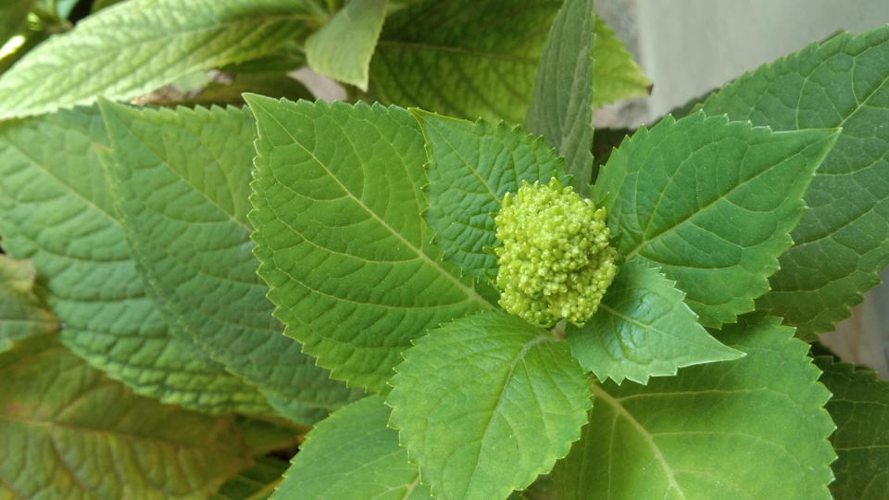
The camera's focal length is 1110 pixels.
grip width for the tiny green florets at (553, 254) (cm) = 3.2
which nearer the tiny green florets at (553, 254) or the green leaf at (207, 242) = tiny green florets
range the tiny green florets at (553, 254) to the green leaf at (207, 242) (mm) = 129
